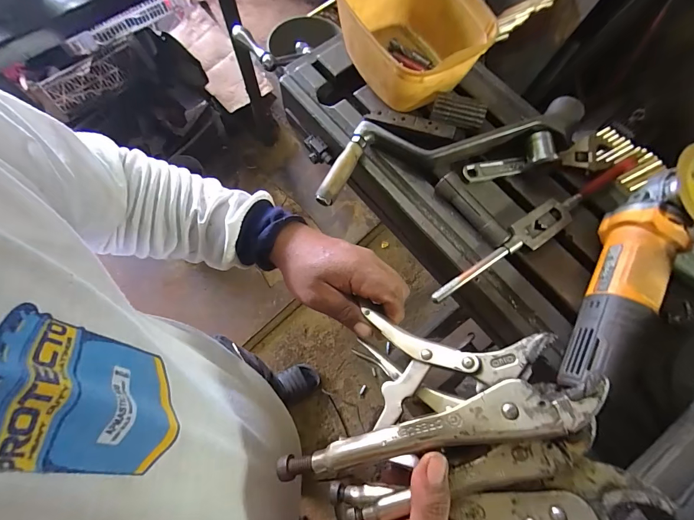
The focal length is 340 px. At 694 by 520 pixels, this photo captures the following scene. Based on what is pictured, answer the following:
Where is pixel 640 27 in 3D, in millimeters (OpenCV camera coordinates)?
(1159, -921, 1352)

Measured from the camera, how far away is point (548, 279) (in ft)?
1.342

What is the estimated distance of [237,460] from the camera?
9.67 inches

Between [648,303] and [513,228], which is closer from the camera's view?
[648,303]

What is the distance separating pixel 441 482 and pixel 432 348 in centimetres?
8.6

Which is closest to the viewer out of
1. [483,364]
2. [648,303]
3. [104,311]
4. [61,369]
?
[61,369]

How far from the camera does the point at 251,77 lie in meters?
1.416

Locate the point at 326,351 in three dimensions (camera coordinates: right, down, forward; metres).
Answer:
(-0.077, 0.345, 1.286)

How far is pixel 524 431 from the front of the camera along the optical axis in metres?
0.212

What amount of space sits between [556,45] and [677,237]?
152.9cm

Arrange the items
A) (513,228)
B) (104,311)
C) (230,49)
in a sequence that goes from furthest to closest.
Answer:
(230,49), (513,228), (104,311)

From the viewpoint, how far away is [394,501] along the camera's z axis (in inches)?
9.38

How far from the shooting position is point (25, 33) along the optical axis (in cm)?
68.8

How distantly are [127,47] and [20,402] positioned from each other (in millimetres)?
1463

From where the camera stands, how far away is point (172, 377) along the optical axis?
0.220 metres

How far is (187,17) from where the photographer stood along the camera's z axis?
148.6 centimetres

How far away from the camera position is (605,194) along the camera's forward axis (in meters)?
0.435

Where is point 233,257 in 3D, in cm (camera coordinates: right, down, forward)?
(-10.7, -0.3, 32.5)

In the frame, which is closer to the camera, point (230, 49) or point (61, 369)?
point (61, 369)

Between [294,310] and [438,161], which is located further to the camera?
[294,310]

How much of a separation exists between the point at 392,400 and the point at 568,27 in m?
1.809

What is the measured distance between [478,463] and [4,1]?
106.8cm

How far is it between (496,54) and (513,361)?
5.112 ft
